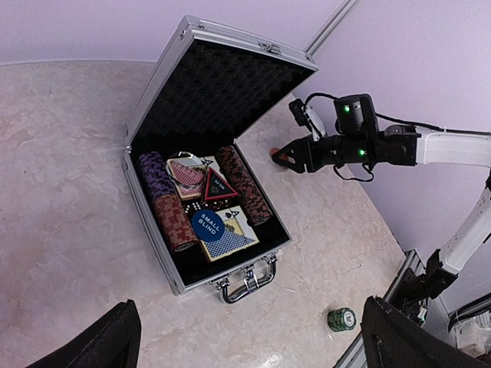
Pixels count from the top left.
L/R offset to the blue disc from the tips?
left 5.0 cm
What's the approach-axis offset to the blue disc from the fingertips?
approx. 23.6 cm
